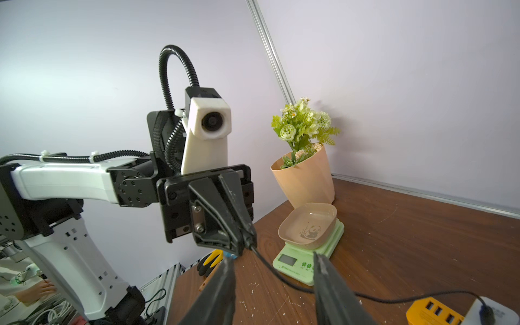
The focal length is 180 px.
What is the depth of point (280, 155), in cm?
83.2
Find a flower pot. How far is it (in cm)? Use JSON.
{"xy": [306, 184], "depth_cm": 56.4}
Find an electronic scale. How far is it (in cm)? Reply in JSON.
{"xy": [293, 262], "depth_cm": 43.7}
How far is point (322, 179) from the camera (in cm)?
57.3
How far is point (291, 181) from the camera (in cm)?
57.2
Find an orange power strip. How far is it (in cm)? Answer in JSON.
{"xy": [426, 312], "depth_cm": 24.2}
